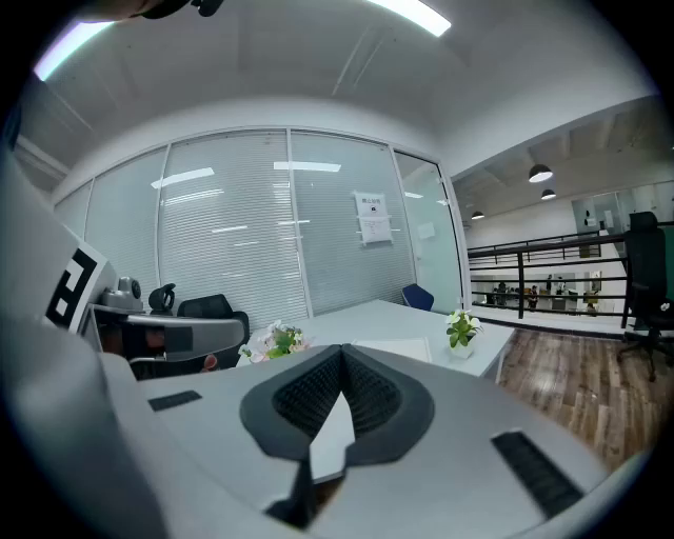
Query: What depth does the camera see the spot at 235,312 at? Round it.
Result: 94 centimetres
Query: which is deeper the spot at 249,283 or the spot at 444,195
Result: The spot at 444,195
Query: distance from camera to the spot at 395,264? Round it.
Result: 147 centimetres
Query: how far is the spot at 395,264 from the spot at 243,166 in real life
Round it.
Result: 156 centimetres
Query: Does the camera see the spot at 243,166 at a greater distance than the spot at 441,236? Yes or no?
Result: No
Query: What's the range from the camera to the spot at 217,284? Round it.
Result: 93 centimetres
